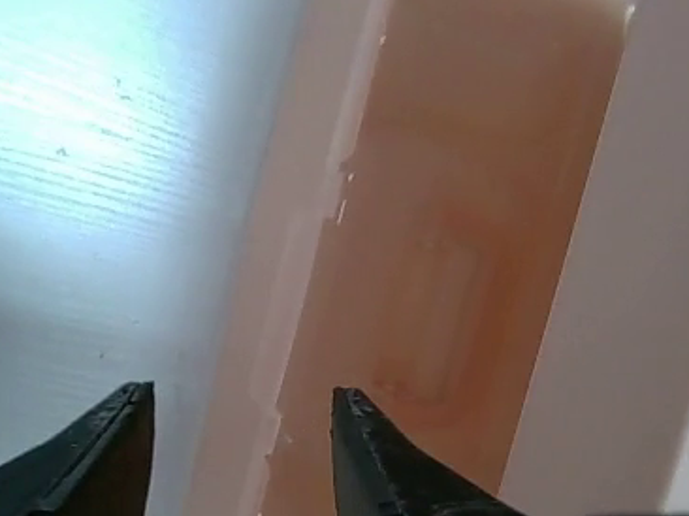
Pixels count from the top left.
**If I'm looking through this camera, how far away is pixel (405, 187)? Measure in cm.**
36.7 cm

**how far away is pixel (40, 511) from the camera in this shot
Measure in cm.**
8.0 cm

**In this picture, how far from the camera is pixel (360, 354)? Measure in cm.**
36.7 cm

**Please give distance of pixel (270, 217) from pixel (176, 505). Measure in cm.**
14.5 cm

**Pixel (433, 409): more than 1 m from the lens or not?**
nope

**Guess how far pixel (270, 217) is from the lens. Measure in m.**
0.342 m

